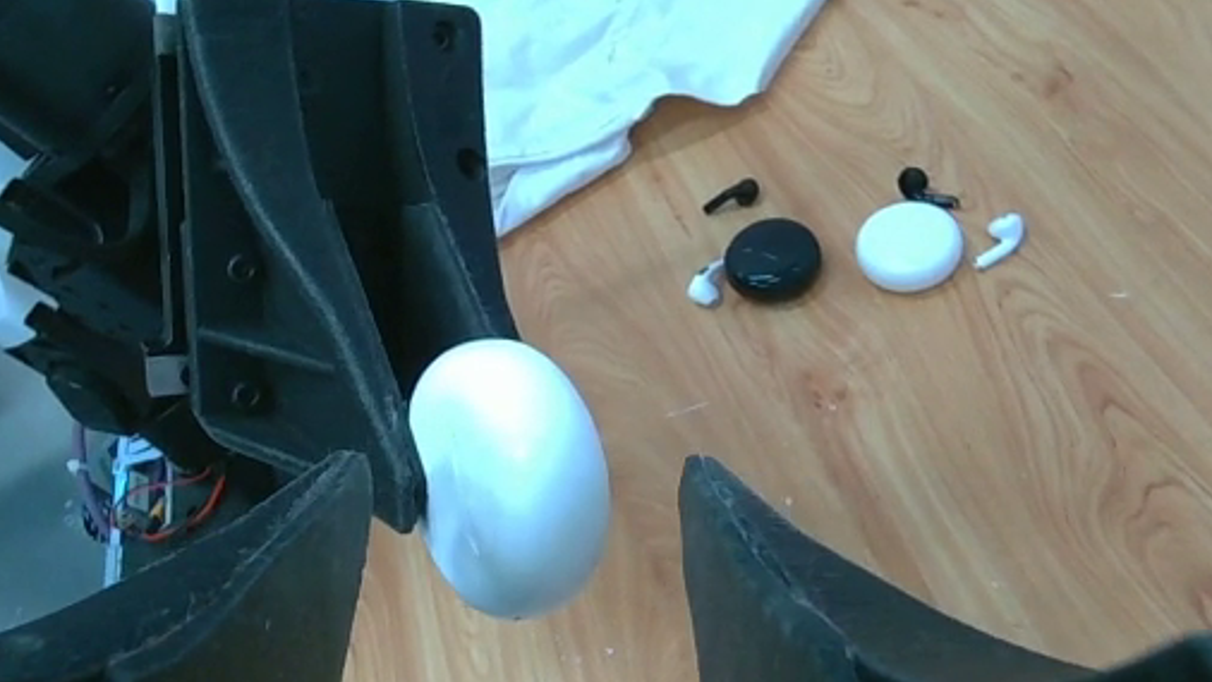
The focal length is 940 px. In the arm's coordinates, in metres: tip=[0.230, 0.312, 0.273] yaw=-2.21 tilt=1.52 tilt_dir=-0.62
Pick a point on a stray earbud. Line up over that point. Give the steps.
Stray earbud: pixel (913, 183)
Going straight down, the gripper lands at: (522, 477)
Offset right in the picture ≈ 0.116 m
Offset up in the picture ≈ 0.285 m
Picture right, in the arm's axes = (cos(yaw), sin(yaw)) = (cos(-2.21), sin(-2.21)) = (-0.597, -0.803)
Picture up, in the arm's axes = (-sin(yaw), cos(yaw)) = (0.803, -0.597)
Move = offset right × picture right + offset up × picture up = 0.116 × (-0.597, -0.803) + 0.285 × (0.803, -0.597) = (0.160, -0.263) m
New position = tip + move = (0.230, 0.312) + (0.160, -0.263) = (0.390, 0.049) m
Distance to move = √(0.160² + (-0.263)²) = 0.308 m
Lined up before the move (within 0.02 m)? 0.308 ≥ 0.02, so no
